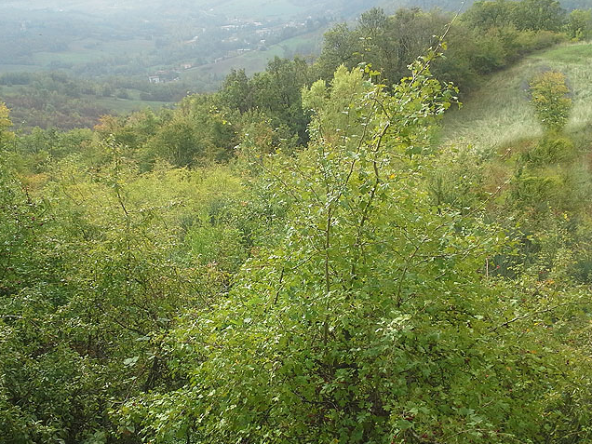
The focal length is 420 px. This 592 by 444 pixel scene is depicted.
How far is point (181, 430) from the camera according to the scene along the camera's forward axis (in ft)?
12.1

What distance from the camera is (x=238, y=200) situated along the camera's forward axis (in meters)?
15.6

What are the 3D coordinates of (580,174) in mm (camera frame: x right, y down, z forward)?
(13318, -2215, 19857)

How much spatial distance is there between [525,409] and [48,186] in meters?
15.3

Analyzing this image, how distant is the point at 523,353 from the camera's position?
3798mm

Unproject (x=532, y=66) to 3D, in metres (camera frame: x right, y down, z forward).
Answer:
(21.67, -14.21, 38.97)

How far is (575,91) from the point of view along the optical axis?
3099cm

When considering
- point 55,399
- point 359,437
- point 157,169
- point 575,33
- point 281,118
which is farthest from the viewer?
point 575,33

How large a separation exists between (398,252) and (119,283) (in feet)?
14.0

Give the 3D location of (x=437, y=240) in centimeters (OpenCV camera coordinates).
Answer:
(126, 17, 374)

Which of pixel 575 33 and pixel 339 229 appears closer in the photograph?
pixel 339 229

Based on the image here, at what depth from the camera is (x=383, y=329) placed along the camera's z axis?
2991mm

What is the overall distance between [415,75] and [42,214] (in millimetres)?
7005

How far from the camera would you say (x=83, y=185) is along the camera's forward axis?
610 inches

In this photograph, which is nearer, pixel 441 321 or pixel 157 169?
pixel 441 321

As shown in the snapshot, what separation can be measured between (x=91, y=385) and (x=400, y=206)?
13.5 feet

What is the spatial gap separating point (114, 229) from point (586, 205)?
1764 cm

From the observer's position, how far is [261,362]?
340cm

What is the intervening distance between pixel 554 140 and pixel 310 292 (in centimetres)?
2035

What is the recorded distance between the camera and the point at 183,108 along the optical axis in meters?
46.9

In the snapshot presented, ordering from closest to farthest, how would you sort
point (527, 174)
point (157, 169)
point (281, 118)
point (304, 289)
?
point (304, 289), point (527, 174), point (157, 169), point (281, 118)

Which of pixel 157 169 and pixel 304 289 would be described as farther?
pixel 157 169

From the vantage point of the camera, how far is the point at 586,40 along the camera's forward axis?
49.5 metres
